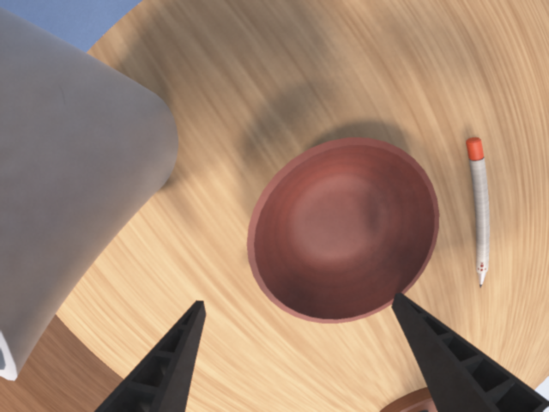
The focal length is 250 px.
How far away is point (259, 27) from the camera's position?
99 mm

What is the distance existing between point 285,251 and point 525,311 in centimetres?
32.6

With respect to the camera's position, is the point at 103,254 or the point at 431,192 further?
the point at 103,254

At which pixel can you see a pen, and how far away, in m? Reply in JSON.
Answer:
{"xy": [479, 205], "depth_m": 0.120}

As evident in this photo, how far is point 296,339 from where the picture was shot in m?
0.155

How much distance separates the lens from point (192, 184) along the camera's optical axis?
0.122 meters

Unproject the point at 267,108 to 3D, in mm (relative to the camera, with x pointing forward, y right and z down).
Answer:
(112, -3, -46)

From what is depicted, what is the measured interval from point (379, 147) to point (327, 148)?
0.86 inches

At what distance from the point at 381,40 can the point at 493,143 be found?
10.2 centimetres

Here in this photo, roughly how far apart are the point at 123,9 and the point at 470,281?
1.412 m

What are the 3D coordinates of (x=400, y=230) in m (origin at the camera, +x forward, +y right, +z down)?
(0.120, 0.067, 0.013)

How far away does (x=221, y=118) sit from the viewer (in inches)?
4.43

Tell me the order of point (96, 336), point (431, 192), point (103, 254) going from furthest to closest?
point (96, 336) > point (103, 254) > point (431, 192)

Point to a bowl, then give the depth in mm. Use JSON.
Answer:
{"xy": [343, 230], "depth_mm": 127}

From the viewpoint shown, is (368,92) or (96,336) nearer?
(368,92)

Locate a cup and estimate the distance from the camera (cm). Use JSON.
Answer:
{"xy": [66, 172], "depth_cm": 3.2}

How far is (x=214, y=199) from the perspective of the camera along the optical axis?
0.408ft

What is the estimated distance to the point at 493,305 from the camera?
0.161 meters

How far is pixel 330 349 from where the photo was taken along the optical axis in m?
0.160

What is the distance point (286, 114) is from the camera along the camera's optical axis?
4.43 inches
